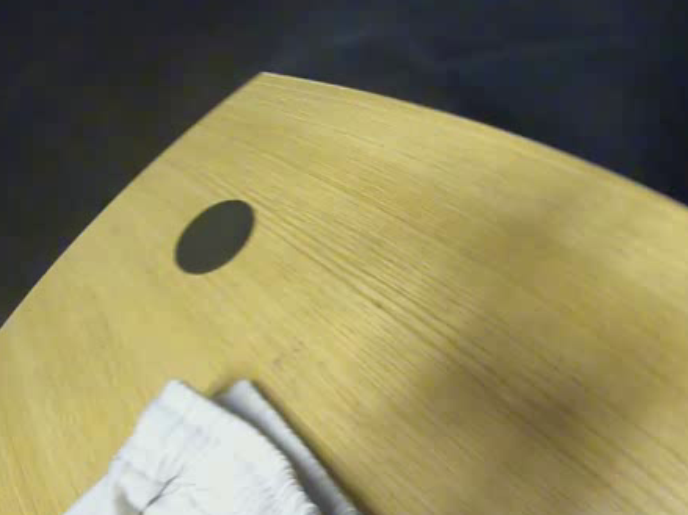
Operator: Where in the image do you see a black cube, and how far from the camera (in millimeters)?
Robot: Not in the image
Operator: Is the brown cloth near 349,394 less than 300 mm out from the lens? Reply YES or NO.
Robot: Brown cloth not visible
Operator: Point to a pale wooden table, then give the depth in millimeters.
Robot: 560,381, 173 mm
